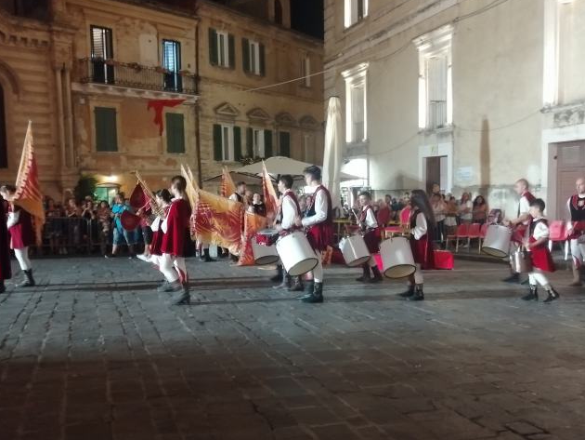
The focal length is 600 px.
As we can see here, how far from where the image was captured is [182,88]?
29948mm

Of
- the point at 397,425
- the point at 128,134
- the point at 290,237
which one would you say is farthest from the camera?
the point at 128,134

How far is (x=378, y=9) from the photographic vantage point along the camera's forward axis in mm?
22735

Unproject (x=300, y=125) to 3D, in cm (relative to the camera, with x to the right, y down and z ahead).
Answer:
(48, -576, 3687)

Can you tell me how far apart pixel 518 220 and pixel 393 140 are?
13783mm

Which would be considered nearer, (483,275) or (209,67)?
(483,275)

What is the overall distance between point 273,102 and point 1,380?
31042mm

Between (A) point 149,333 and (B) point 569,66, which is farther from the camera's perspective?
(B) point 569,66

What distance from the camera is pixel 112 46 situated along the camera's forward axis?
27448mm

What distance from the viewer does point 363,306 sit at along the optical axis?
27.3 feet

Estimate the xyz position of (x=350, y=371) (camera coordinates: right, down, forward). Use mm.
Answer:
(507, 1324, 5207)

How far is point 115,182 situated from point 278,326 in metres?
21.7

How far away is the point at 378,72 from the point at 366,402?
19.9m

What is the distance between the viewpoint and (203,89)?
101 feet

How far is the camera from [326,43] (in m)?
26.7

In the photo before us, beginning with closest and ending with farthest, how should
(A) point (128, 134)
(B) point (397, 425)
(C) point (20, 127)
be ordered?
(B) point (397, 425)
(C) point (20, 127)
(A) point (128, 134)

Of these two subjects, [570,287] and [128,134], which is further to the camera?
[128,134]

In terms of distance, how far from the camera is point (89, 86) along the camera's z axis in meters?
26.0

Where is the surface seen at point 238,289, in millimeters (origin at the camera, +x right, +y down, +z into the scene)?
(-915, 1174, 10067)

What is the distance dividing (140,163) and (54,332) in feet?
73.1

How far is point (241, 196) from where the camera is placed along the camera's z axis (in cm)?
1387

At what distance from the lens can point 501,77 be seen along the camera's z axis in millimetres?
17152

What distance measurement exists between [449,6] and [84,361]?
17.1 metres
